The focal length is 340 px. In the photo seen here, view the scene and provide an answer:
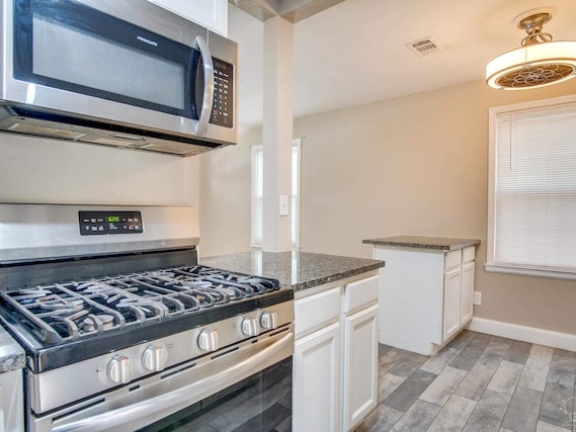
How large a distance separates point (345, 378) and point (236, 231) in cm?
413

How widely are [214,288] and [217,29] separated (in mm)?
984

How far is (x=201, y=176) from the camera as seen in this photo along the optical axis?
19.1 ft

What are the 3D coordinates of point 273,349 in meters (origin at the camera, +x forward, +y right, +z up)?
(1.08, -0.04, -0.42)

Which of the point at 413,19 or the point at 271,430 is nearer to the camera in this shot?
the point at 271,430

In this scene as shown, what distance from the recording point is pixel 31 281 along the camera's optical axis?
3.45 ft

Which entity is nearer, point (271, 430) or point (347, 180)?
point (271, 430)

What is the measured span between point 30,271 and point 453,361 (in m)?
2.72

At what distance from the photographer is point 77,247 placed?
115 centimetres

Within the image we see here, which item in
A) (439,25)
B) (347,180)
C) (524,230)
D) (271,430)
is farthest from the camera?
(347,180)

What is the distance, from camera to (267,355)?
41.5 inches

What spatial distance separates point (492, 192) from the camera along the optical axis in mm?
3128

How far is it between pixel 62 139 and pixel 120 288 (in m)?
0.55

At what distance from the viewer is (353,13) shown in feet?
7.08

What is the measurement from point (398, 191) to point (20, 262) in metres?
3.38

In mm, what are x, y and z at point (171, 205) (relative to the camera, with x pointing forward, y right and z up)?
(1468, -493, 43)

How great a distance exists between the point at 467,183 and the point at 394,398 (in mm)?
2136

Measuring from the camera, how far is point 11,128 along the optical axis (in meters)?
1.05

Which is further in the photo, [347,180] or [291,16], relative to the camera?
[347,180]

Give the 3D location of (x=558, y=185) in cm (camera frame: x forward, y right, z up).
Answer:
(284, 225, 25)

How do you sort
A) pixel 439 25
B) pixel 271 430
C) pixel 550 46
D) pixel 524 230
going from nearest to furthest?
pixel 271 430 < pixel 550 46 < pixel 439 25 < pixel 524 230

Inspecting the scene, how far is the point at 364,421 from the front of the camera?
6.11 feet

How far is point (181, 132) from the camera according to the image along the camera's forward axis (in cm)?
117
